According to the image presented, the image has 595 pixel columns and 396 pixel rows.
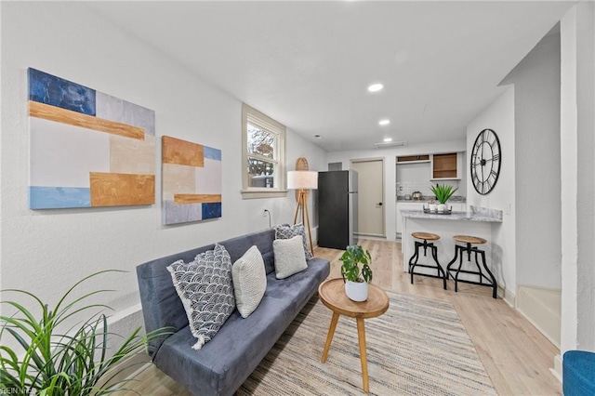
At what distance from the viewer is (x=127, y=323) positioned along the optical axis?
1.49 metres

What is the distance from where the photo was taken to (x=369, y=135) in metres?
4.26

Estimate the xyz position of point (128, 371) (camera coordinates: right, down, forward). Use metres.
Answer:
(-1.17, 1.20, 1.47)

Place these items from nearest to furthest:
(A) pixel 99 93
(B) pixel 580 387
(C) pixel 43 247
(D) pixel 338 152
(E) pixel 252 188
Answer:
(B) pixel 580 387
(C) pixel 43 247
(A) pixel 99 93
(E) pixel 252 188
(D) pixel 338 152

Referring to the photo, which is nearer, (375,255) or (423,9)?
(423,9)

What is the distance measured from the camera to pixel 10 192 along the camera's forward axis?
1078 millimetres

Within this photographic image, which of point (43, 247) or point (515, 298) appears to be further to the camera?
point (515, 298)

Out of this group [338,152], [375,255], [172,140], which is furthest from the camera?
[338,152]

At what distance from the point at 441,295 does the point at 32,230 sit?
3.66 meters

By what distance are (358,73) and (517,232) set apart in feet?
7.72

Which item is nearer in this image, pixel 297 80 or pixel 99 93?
pixel 99 93

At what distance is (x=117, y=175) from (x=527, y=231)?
12.3 feet

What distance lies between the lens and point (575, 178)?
4.41 feet

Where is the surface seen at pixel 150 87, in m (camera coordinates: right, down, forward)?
(-1.17, -0.87, 1.69)

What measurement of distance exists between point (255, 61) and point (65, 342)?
235cm

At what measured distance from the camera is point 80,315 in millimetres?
1312

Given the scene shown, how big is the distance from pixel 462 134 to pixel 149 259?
5.42 m

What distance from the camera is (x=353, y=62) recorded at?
189cm

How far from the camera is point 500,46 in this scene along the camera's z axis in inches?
67.1

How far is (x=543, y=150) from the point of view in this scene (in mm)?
2178

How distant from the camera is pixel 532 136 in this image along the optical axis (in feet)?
7.24

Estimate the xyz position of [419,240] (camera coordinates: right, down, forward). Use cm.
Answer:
(190, 66, 329)

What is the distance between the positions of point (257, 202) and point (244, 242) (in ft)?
3.12
